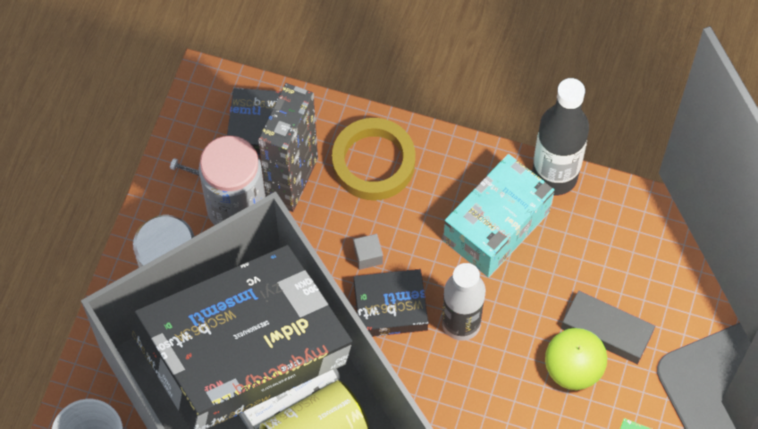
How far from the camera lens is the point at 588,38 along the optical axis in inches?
137.03

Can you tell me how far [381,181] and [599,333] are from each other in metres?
0.336

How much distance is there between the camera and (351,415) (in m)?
2.179

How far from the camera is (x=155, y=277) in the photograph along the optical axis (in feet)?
7.335

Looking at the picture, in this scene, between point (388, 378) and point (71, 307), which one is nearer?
point (388, 378)

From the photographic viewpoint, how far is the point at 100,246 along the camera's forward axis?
3315mm

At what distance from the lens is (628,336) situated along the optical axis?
232.1cm

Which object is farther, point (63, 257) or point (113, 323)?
point (63, 257)

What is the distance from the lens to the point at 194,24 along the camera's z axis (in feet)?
11.464

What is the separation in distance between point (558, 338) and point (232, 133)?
1.623 ft

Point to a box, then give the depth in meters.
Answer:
(610, 326), 2.327 meters

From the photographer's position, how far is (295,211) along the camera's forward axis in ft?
7.936

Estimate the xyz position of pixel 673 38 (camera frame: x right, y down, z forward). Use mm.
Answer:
(538, -321, 3480)

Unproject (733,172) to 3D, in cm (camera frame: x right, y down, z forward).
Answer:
(38.1, -4.5, 204.6)

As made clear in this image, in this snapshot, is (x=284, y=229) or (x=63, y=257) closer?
(x=284, y=229)

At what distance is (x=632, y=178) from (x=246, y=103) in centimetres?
50.4

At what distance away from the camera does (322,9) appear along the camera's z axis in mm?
3507

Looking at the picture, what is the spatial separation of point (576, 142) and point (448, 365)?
0.315 metres
